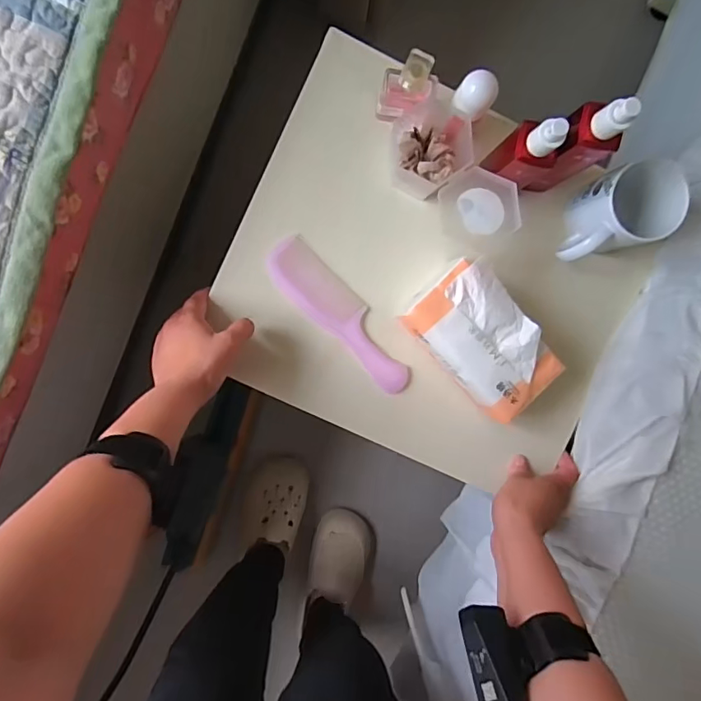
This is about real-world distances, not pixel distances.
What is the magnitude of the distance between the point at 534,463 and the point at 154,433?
1.441 feet

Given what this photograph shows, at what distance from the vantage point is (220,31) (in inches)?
32.98

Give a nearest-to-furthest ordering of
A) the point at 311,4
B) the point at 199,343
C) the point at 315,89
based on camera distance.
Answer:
1. the point at 199,343
2. the point at 315,89
3. the point at 311,4

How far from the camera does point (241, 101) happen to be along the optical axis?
3.209 ft

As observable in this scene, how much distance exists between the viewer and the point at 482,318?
0.504 metres

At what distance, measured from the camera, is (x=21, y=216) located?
431 millimetres

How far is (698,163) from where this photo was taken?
0.589 meters

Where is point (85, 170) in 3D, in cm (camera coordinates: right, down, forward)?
(-24.7, -16.8, 46.9)

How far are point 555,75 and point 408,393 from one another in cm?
102.4

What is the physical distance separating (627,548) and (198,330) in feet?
1.762

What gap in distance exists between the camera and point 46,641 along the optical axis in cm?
26.9

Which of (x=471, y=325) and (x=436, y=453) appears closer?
(x=471, y=325)

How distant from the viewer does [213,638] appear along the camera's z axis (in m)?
0.612

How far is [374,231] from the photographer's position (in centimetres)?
57.2

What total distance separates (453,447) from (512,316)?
0.592ft

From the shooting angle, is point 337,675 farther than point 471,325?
Yes

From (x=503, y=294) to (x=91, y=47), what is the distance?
423mm

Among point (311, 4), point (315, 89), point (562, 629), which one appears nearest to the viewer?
point (562, 629)

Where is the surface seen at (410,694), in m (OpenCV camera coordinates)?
(0.088, 0.506, 0.739)

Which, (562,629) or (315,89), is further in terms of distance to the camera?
(315,89)

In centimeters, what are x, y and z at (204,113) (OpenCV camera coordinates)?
(-25.7, -41.8, 88.7)

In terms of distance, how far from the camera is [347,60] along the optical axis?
53.9cm

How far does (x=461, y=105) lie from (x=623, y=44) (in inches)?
33.14
